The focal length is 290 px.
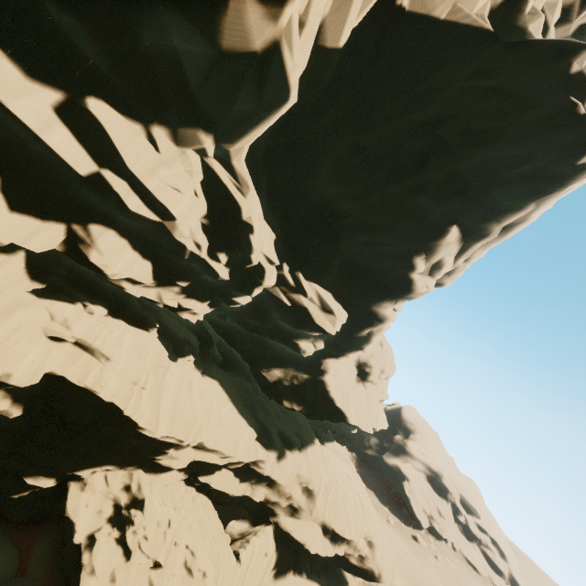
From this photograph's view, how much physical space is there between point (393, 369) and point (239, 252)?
27387mm

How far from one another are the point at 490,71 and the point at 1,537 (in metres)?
31.1

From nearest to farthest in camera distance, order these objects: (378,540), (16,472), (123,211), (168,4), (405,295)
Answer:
(168,4)
(123,211)
(16,472)
(405,295)
(378,540)

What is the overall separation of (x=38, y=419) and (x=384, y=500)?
224ft

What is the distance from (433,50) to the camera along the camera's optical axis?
14000mm

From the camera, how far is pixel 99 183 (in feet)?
25.3

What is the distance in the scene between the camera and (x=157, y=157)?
8.70 m

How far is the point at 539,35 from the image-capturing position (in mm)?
15625

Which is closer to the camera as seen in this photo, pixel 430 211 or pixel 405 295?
pixel 430 211

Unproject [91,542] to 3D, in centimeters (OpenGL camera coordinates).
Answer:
(-798, -987, -1159)

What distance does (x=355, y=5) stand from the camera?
973 centimetres

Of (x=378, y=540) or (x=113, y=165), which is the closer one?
(x=113, y=165)

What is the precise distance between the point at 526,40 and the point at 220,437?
26907mm

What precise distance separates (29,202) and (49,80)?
10.4ft

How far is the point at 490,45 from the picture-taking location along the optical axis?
14.5m

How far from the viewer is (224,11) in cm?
544

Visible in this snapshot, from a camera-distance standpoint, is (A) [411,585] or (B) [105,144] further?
(A) [411,585]

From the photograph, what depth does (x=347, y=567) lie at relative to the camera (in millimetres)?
27172

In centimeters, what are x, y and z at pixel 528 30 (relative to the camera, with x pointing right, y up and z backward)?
(1196, 1330, -1486)

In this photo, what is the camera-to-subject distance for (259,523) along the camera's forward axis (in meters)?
23.0

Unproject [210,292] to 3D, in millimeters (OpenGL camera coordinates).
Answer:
(-4326, 24, -15297)

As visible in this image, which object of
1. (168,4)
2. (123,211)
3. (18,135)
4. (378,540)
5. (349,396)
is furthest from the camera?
(378,540)

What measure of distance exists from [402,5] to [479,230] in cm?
1600
